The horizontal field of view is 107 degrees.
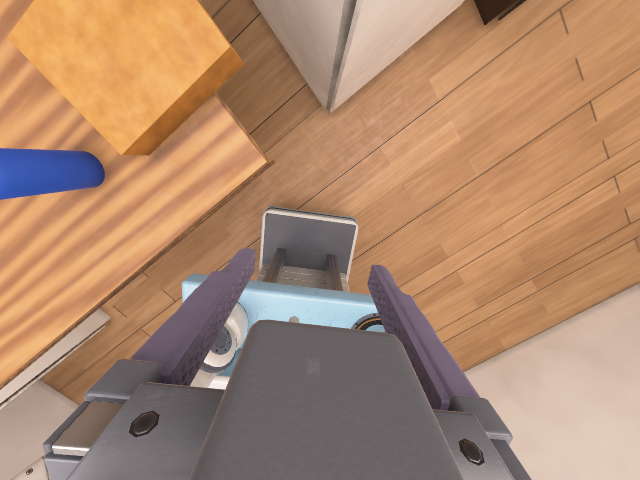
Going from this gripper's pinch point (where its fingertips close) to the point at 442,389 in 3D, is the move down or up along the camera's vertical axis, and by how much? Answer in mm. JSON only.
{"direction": "down", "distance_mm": 29}

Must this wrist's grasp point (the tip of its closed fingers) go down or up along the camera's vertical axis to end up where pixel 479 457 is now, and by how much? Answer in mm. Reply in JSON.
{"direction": "down", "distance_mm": 26}

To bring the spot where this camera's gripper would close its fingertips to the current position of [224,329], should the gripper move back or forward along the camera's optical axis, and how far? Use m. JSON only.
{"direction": "forward", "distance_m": 0.293}

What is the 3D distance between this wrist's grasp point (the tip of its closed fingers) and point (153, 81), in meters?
0.41

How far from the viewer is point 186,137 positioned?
44.7 centimetres

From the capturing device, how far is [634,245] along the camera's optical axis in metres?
1.65

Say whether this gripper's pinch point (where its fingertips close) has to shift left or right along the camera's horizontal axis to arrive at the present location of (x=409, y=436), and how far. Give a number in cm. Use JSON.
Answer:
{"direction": "right", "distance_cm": 1.6}

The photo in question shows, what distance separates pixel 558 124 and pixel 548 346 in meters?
1.57

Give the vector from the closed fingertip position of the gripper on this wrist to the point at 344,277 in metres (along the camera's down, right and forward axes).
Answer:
(0.203, 0.150, 1.232)

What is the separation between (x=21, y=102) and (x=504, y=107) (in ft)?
6.32

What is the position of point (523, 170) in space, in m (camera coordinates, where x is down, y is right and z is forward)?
(-0.434, 1.272, 1.477)

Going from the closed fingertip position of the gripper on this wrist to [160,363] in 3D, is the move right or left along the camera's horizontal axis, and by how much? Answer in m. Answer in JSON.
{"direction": "left", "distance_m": 0.042}

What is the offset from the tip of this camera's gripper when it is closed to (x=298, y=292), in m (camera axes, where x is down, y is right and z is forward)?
(0.100, -0.044, 0.370)

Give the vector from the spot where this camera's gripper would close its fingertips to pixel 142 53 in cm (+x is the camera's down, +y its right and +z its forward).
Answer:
(-29.2, -25.5, 17.8)

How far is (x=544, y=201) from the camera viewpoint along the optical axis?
1.54 metres

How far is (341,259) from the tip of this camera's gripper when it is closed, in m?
1.27

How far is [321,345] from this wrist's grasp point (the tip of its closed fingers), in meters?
0.12

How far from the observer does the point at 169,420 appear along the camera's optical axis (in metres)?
0.05

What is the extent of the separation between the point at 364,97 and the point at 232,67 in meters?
1.15

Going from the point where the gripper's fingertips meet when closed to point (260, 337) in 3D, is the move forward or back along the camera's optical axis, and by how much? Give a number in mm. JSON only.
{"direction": "back", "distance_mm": 125}
